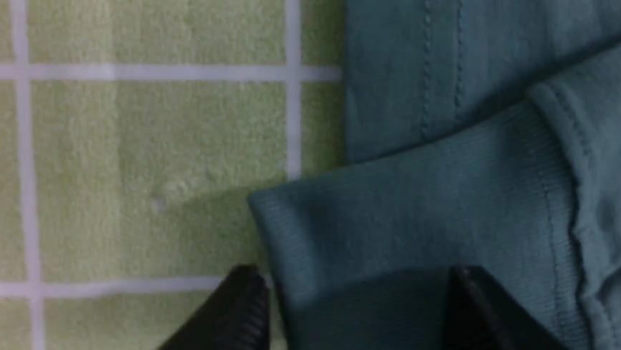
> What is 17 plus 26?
17 plus 26 is 43.
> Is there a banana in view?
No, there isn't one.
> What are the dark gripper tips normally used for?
They are used for grasping and holding things.
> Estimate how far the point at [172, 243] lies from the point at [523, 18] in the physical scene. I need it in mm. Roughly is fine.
79 mm
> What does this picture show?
Dark blue-green stitched fabric lies on a greenish-yellow surface with a pale grid of lines, with dark gripper tips at the bottom edge.
